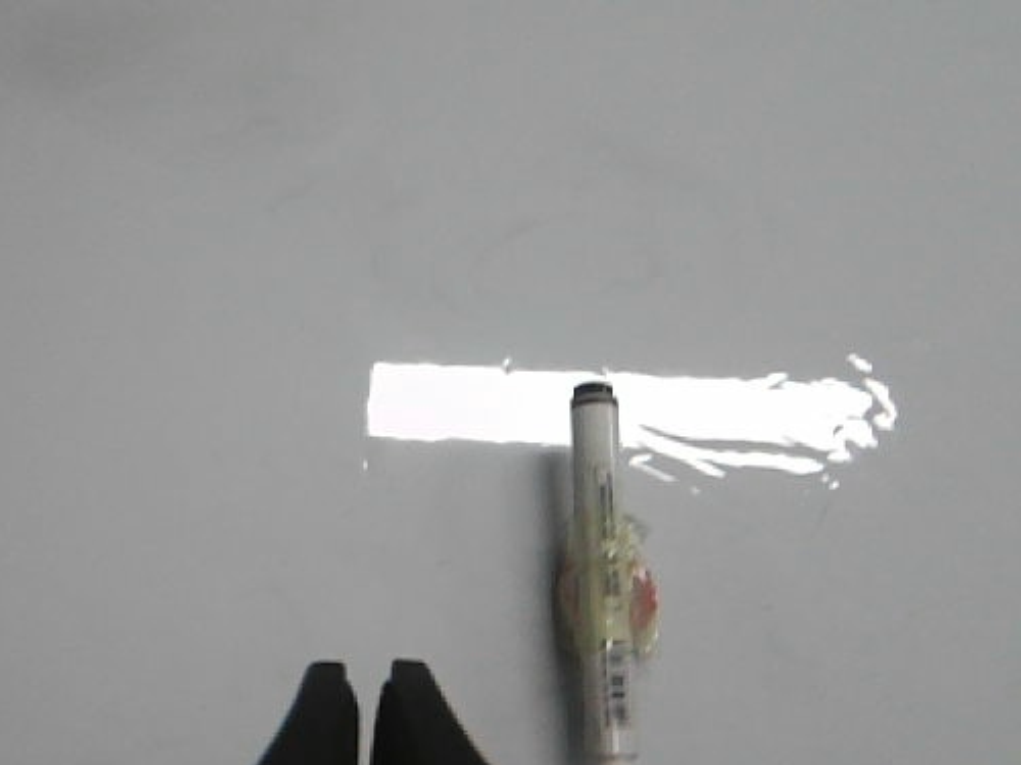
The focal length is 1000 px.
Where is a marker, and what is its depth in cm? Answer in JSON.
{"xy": [603, 596], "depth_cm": 29.8}
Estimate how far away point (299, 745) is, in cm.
9.1
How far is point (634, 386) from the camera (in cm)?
35.5
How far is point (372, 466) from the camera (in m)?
0.34
